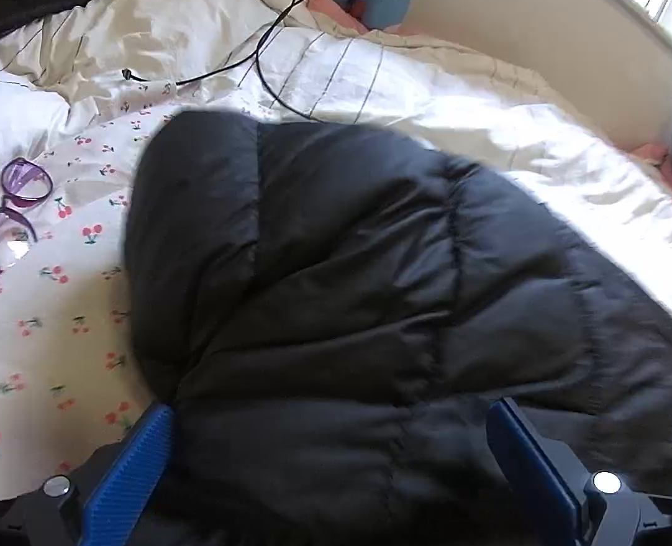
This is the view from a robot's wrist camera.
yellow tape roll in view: No.
distance between the striped duvet at <392, 80> and the surface at <644, 177>: 61.1 centimeters.
